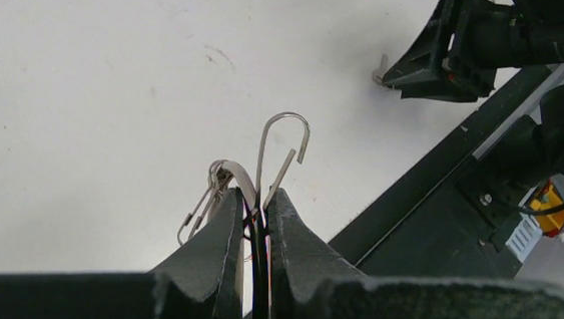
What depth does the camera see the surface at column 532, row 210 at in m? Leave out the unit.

0.546

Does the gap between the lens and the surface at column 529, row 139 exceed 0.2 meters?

yes

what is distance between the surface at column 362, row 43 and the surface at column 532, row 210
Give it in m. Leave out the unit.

0.297

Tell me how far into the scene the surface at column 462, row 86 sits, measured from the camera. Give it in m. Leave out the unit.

0.448

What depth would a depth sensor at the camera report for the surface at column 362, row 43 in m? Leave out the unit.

0.575

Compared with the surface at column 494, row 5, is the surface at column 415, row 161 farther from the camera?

yes

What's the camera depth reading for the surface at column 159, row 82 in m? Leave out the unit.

0.445

